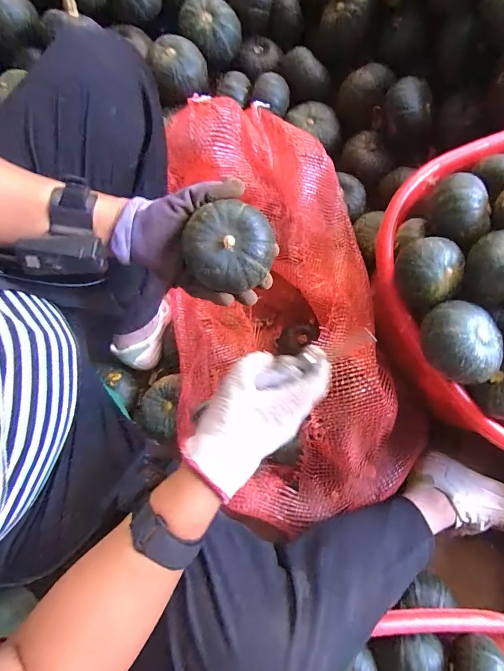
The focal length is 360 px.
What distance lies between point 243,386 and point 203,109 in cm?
47.7

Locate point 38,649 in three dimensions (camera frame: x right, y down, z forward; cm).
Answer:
(-15.6, 23.7, 30.3)

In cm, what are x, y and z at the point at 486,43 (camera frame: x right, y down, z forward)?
(37.8, -46.6, 52.7)

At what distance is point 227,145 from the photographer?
1.928ft

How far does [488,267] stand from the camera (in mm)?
374

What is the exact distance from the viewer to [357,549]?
0.419 metres

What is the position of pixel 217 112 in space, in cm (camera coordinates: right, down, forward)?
(-4.6, -35.3, 58.2)

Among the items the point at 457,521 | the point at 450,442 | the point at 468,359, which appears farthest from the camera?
the point at 450,442

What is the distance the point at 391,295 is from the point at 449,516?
13.79 inches

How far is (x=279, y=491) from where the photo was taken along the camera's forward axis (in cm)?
54.4

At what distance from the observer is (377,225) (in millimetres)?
643

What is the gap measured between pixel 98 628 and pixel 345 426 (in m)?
0.300

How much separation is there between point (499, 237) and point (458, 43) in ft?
1.369

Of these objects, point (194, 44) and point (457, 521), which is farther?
point (194, 44)

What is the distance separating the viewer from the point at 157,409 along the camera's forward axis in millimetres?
616

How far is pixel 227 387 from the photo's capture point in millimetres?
339

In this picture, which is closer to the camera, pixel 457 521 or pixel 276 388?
pixel 276 388

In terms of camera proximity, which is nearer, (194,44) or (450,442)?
(450,442)

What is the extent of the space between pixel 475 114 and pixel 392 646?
2.550 feet

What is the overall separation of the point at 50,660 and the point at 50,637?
1.6cm

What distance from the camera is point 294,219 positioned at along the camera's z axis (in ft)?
1.869

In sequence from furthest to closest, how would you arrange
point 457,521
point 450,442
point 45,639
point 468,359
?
point 450,442 > point 457,521 > point 468,359 > point 45,639

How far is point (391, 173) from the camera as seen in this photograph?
2.172 feet
